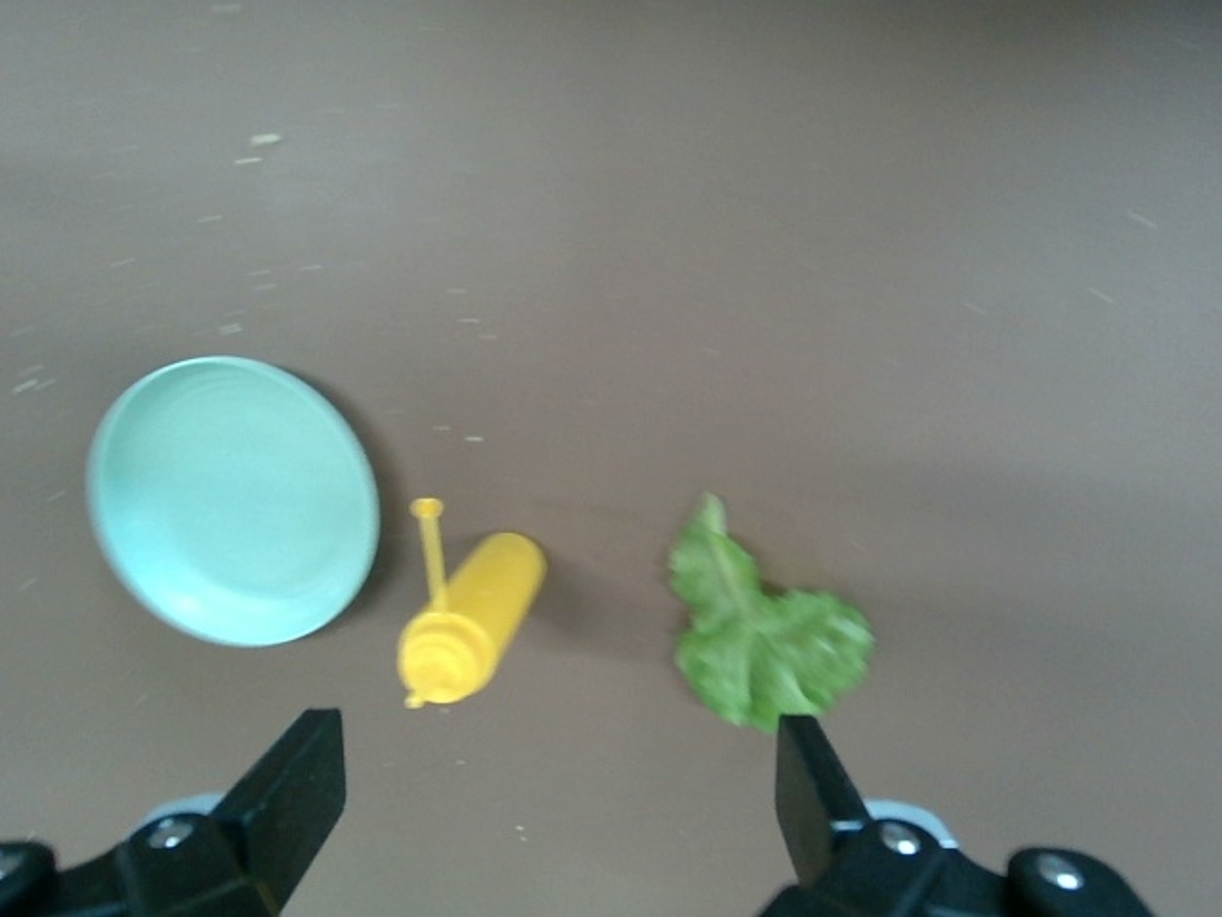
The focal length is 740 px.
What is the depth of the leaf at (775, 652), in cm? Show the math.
Physical size ≈ 14.2 cm
Edges: (672, 570), (835, 699)
Size in pixels = sqrt((835 - 672)^2 + (699 - 570)^2) = 208 px
Distance from the camera = focal length * physical size / size in pixels = 740 * 14.2 / 208 = 50.5 cm
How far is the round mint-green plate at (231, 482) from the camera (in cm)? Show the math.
Physical size ≈ 20.0 cm
Edges: (233, 358), (233, 644)
Size in pixels = 644 - 358 = 286 px
Distance from the camera = focal length * physical size / size in pixels = 740 * 20.0 / 286 = 51.7 cm
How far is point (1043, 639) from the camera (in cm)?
48.0
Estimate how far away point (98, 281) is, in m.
0.494
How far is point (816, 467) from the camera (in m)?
0.472
